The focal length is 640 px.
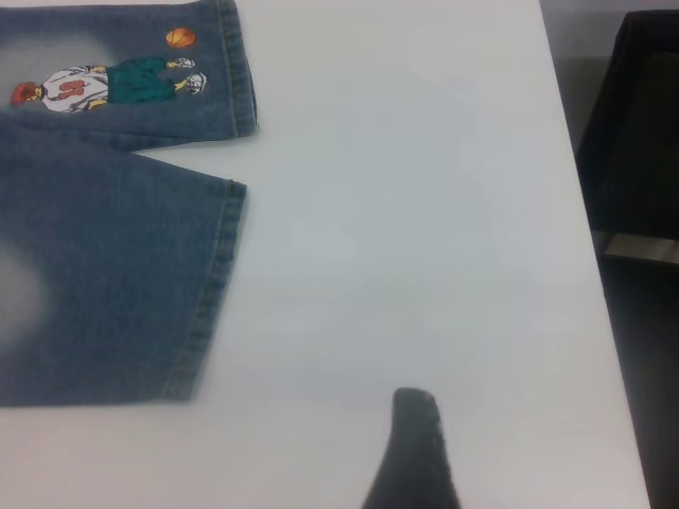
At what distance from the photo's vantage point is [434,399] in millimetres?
421

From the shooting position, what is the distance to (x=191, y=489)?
38.9 centimetres

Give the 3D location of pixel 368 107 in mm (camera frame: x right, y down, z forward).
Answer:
(31, -134, 564)

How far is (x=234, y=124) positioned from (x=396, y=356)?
0.249 metres

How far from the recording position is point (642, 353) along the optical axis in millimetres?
764

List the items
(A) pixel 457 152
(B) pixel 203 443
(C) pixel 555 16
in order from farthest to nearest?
(C) pixel 555 16 > (A) pixel 457 152 > (B) pixel 203 443

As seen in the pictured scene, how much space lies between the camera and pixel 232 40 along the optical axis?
610 mm

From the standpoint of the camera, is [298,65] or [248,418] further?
[298,65]

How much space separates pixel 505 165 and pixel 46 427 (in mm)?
390

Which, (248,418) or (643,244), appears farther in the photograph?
(643,244)

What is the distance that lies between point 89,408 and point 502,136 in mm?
384

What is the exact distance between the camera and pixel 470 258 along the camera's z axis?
48.1cm

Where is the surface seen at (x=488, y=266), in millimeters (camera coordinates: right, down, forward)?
(114, 5, 477)

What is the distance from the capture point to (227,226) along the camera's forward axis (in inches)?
19.36

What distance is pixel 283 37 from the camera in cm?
61.1

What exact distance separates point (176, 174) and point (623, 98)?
0.519 meters

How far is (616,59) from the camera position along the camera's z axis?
716 millimetres

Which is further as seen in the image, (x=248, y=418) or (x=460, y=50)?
(x=460, y=50)

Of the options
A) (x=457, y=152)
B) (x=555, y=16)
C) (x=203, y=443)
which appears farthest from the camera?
(x=555, y=16)

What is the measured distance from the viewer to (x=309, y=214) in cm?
49.7

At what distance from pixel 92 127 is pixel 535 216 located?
1.217 ft

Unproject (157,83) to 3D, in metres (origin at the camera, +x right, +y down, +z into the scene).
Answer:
(-0.157, -0.158, 0.580)

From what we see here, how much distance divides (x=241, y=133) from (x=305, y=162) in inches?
2.51
